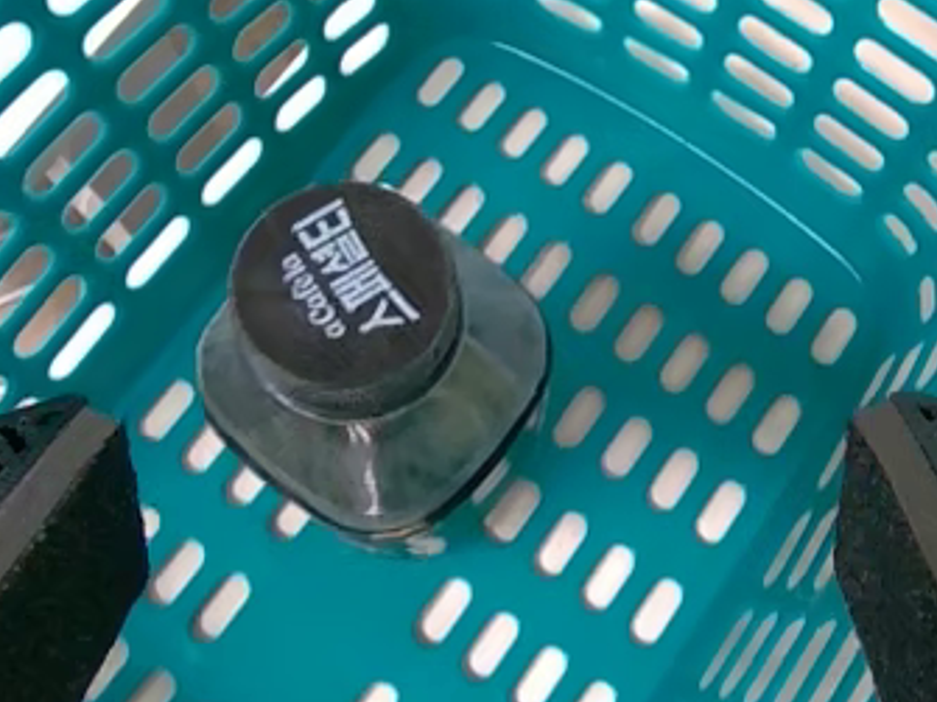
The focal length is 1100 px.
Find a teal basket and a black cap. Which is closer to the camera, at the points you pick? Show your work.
Teal basket: pixel (837, 37), depth: about 30.6 cm
Black cap: pixel (348, 306), depth: about 18.6 cm
Comparison: 18.6 < 30.6
Answer: black cap
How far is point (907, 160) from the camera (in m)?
0.32
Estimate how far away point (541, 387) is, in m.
0.23
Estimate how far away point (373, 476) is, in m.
0.21
